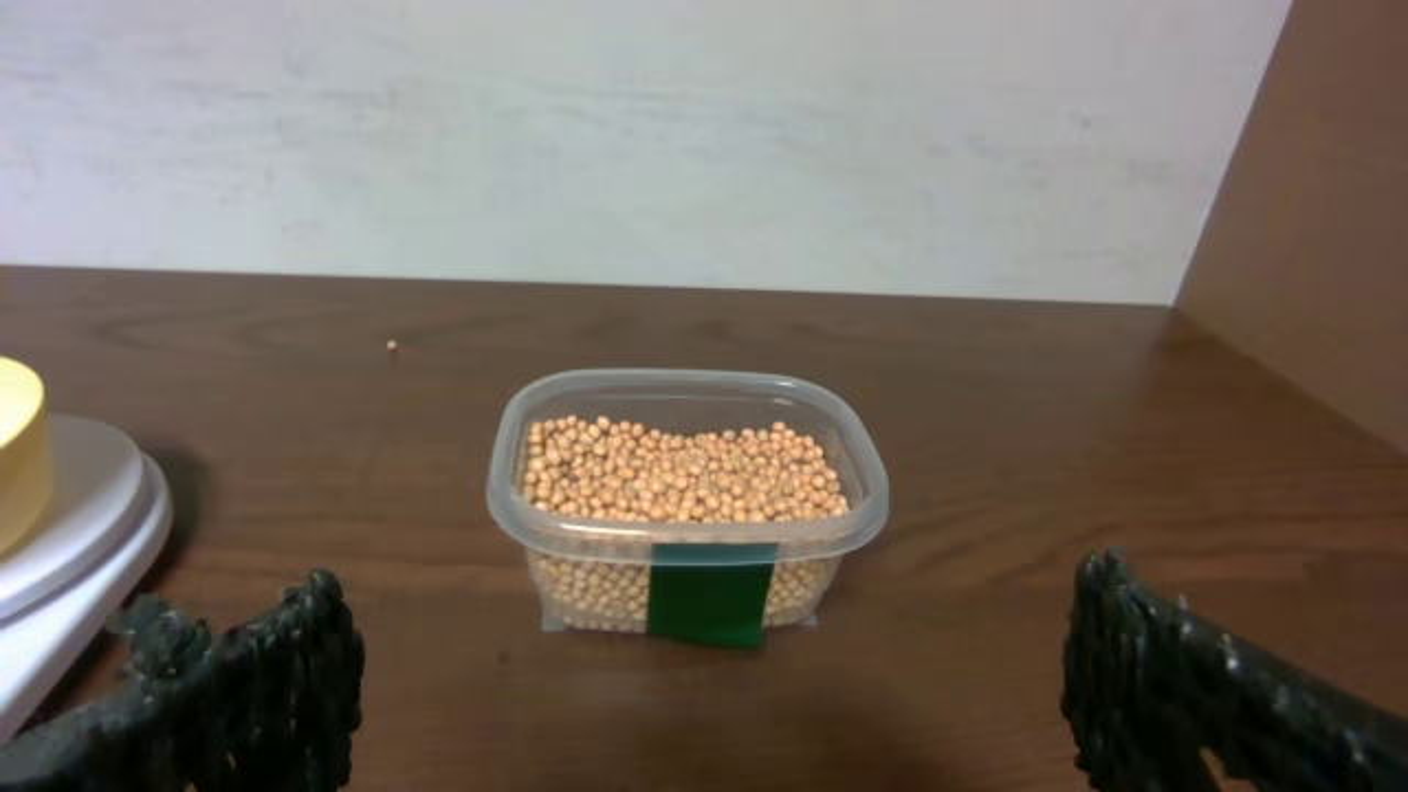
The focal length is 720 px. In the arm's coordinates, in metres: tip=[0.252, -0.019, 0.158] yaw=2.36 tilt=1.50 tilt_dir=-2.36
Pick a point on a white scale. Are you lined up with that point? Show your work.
White scale: pixel (71, 573)
Going straight down, the gripper lands: below the picture
Offset right in the picture ≈ -0.227 m
Offset up in the picture ≈ 0.131 m
Picture right, in the arm's axes = (cos(yaw), sin(yaw)) = (cos(2.36), sin(2.36)) = (-0.710, 0.704)
Picture up, in the arm's axes = (-sin(yaw), cos(yaw)) = (-0.704, -0.710)
Move = offset right × picture right + offset up × picture up = -0.227 × (-0.710, 0.704) + 0.131 × (-0.704, -0.710) = (0.069, -0.253) m
Goal = tip + move = (0.252, -0.019) + (0.069, -0.253) = (0.321, -0.272) m
Distance to move = √(0.069² + (-0.253)²) = 0.262 m
Lined up (within 0.02 m)? 0.262 ≥ 0.02, so no
